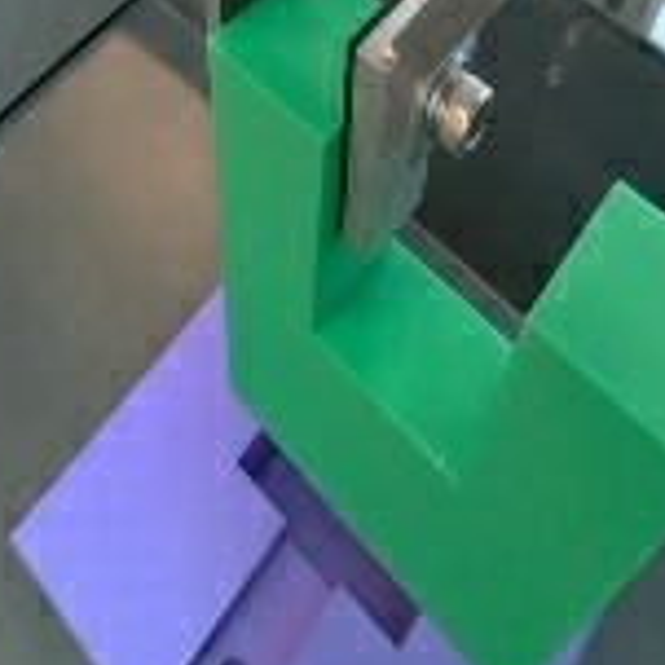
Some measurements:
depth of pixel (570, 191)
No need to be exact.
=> Somewhere near 389 millimeters.
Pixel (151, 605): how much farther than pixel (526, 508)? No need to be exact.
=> 186 millimeters more distance.
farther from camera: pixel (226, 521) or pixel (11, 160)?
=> Pixel (11, 160) lies farther out.
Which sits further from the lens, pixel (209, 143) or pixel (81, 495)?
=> Pixel (209, 143) sits farther back.
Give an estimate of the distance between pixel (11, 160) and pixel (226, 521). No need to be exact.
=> About 284 millimeters, straight-line.
